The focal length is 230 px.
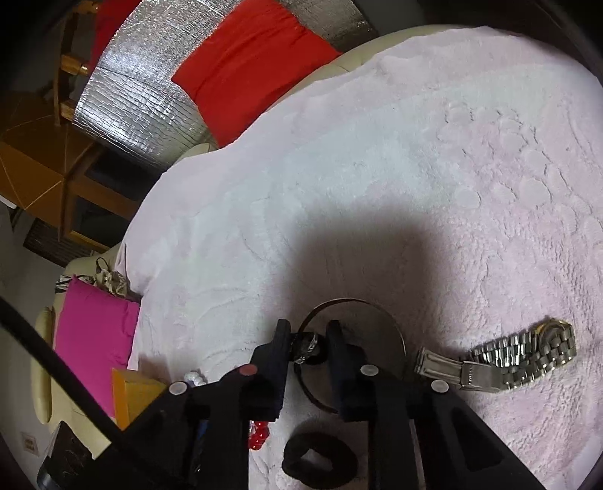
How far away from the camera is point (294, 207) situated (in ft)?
0.626

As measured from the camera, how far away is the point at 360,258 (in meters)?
0.136

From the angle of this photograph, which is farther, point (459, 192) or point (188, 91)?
point (188, 91)

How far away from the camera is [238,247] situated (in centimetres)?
22.7

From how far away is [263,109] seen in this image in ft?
1.509

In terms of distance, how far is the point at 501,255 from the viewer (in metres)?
0.085

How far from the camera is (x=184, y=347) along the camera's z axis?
0.239 m

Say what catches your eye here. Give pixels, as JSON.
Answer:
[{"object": "dark ornamented bangle", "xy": [306, 344]}, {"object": "metal watch", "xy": [524, 359]}]

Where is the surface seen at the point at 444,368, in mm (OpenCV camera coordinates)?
(63, 46, 84)

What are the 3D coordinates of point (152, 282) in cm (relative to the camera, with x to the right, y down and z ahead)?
(-38.0, 4.1, 48.8)

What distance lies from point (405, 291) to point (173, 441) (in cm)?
11.9

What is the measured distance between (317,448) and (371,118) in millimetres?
249

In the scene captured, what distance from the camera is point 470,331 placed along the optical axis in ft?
0.281

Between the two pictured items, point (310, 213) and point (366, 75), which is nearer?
point (310, 213)

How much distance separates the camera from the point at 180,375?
0.756 ft

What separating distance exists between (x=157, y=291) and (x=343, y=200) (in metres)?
0.421

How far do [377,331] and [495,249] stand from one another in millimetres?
77

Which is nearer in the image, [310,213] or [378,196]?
[378,196]
